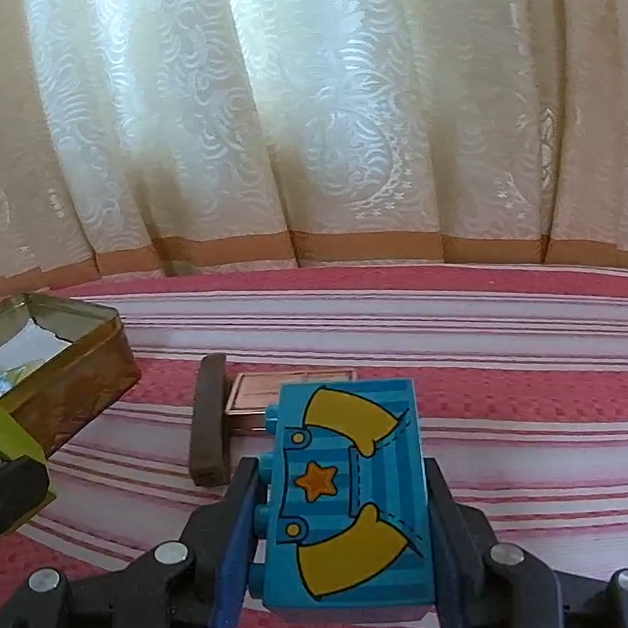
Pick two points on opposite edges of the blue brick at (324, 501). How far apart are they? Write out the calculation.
Physical span ~ 3.8 cm
Endpoints: (266, 503), (427, 500)
Span in pixels = sqrt((427 - 266)**2 + (503 - 500)**2) = 161 px
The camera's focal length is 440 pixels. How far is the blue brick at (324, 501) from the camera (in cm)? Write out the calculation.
Distance from the camera = focal length * physical span / span in pixels = 440 * 3.8 / 161 = 10.4 cm
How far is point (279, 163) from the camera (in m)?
0.400
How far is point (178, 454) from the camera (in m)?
0.228
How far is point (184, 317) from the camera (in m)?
0.373
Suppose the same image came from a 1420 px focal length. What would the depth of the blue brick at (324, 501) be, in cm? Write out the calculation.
Distance from the camera = focal length * physical span / span in pixels = 1420 * 3.8 / 161 = 33.5 cm
